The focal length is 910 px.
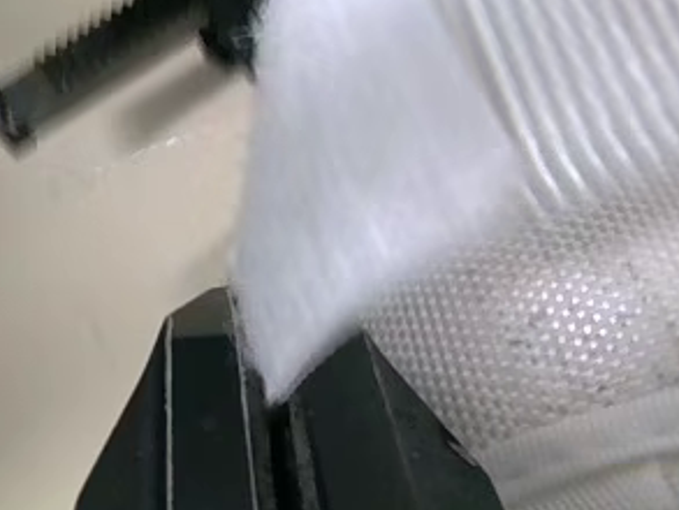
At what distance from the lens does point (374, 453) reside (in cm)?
6.9

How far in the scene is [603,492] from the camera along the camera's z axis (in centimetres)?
8.9

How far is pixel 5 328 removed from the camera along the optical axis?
21.1 centimetres

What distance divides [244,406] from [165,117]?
16.1cm

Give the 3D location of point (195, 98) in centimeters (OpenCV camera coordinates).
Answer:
(-3.5, -3.8, 22.0)

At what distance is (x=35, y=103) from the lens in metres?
0.156

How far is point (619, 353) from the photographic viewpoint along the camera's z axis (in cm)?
9.3

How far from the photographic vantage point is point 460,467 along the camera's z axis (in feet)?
0.231

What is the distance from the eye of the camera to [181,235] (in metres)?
0.207

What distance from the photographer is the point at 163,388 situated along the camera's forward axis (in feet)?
0.235

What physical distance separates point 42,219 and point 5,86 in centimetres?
7.1

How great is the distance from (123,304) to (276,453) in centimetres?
14.2

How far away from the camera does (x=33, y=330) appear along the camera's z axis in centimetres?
20.9

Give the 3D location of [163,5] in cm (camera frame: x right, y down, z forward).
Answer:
(-3.1, -4.4, 15.9)

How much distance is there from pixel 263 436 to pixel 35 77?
4.29 inches

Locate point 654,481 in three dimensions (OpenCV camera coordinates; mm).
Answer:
(28, 21, 88)
